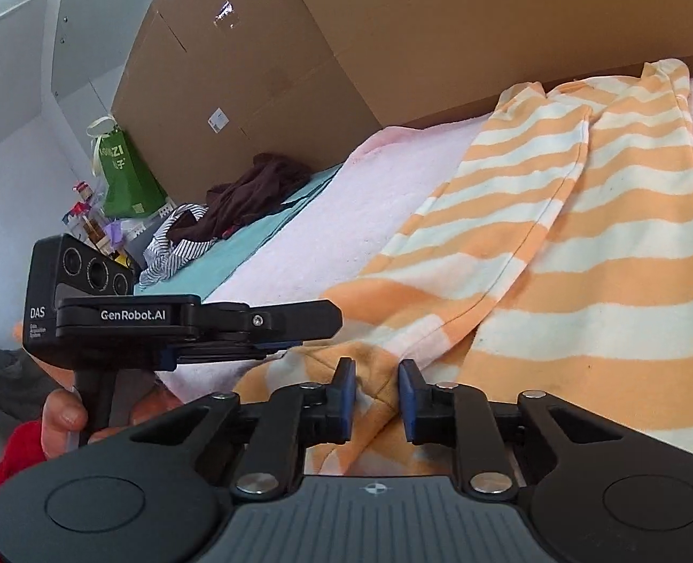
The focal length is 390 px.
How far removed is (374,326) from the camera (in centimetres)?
18.1

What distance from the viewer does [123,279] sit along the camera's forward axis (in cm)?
24.4

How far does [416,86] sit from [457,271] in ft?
1.323

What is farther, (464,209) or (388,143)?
(388,143)

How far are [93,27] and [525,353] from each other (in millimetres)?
1922

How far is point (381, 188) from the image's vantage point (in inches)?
17.33

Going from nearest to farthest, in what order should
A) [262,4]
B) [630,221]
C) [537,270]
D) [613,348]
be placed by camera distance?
[613,348]
[630,221]
[537,270]
[262,4]

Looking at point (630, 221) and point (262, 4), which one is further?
point (262, 4)

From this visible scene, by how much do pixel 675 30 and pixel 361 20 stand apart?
386 mm

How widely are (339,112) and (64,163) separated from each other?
2.144 meters

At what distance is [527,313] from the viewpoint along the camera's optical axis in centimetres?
15.0

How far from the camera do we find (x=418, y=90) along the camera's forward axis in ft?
1.591

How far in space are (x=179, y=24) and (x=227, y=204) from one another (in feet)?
1.293

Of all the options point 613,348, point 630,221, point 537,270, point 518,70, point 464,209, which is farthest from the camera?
point 518,70

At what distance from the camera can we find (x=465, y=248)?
7.14 inches

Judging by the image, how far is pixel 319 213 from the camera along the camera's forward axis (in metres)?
0.480

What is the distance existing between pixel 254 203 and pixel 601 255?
1.983ft

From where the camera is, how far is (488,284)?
0.167 m

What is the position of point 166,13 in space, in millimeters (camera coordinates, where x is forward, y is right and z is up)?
(610, -380, 536)

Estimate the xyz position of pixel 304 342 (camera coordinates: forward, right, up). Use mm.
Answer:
(196, -21, -30)

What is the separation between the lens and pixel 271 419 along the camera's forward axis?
0.079 m

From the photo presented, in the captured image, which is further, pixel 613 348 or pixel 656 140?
pixel 656 140

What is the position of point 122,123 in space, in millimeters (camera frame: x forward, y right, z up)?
(1054, -729, 494)
